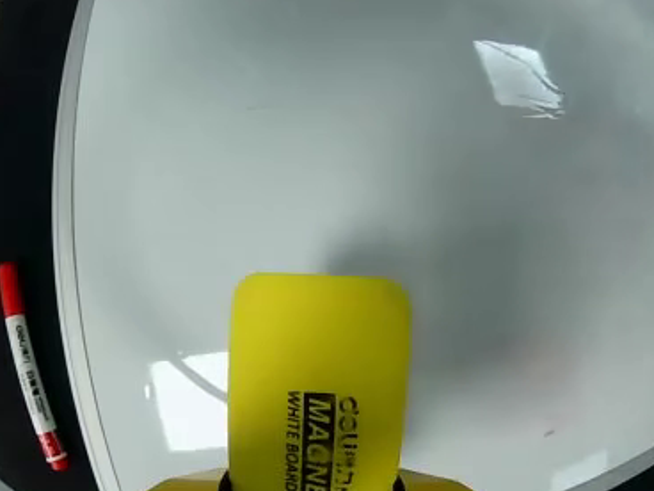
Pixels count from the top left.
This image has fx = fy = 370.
Prompt: Which would the camera see as farther away: the marker at (31, 367) or the yellow eraser at (315, 438)?
1: the yellow eraser 2: the marker
Response: 2

Prompt: What's the depth to the surface at (153, 217)?
1: 35.2cm 2: 19.1cm
Response: 2

Prompt: Depth to the surface at (368, 372), please.
1: 4.6cm 2: 16.5cm 3: 8.7cm
Response: 3

Prompt: Please determine how far apart the marker at (31, 367) and the yellow eraser at (315, 438) are.
1: 21.0cm 2: 11.2cm
Response: 1

Prompt: In this picture, how far from the camera is the surface at (486, 315)?
1: 9.2cm 2: 74.9cm 3: 18.5cm 4: 37.2cm
Response: 3

Prompt: I'd like the distance from the camera to the surface at (566, 160).
1: 20.0cm 2: 32.0cm
Response: 1

